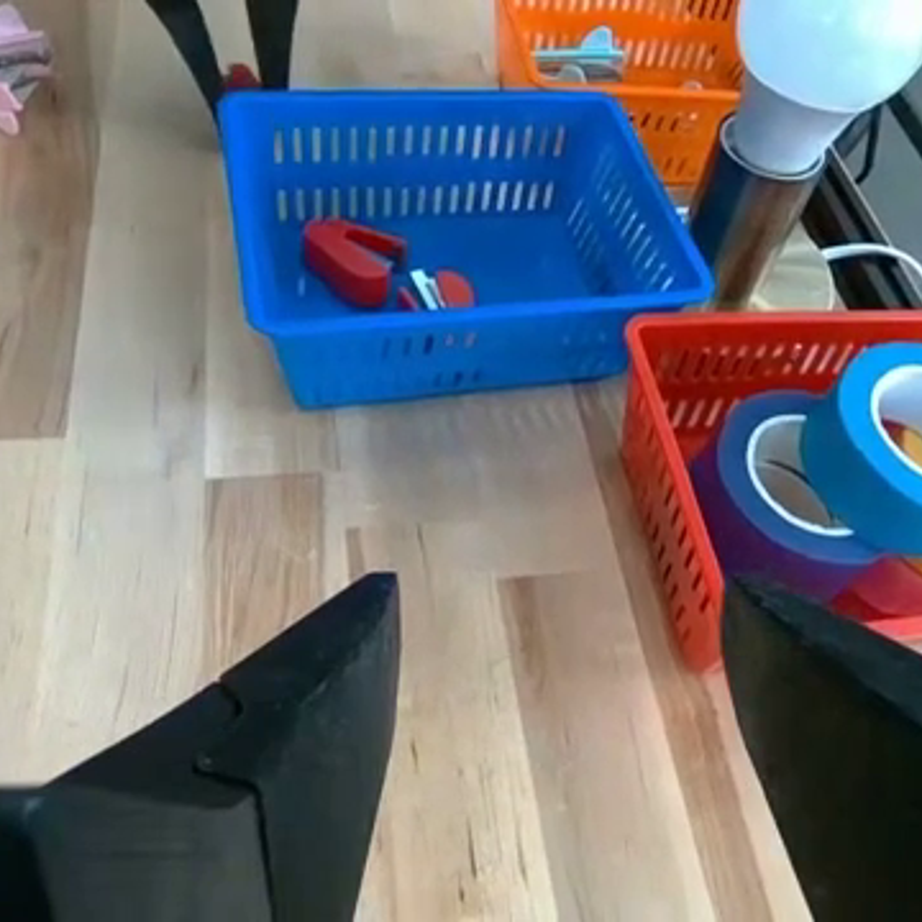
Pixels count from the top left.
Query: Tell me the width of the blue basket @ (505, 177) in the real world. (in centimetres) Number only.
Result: 15.1
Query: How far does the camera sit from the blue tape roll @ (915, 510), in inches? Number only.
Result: 8.8
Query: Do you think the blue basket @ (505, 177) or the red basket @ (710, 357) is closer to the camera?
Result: red basket
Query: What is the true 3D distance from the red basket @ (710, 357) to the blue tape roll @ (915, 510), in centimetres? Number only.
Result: 8.7
